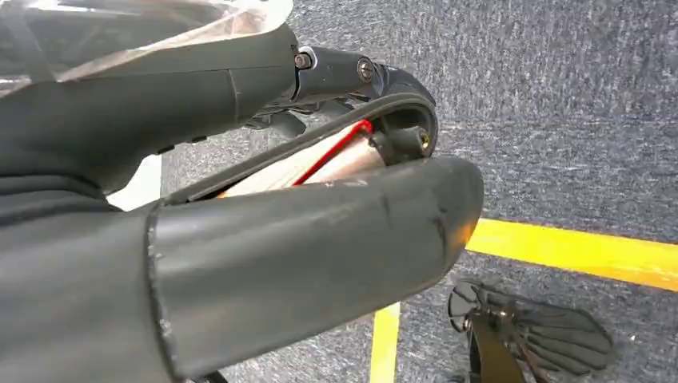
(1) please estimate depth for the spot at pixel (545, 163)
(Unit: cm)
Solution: 51
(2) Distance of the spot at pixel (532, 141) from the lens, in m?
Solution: 0.52
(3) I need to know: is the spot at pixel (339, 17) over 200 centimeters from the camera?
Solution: nope
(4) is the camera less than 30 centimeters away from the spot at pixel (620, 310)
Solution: nope
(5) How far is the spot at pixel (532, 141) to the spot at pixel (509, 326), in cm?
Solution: 28
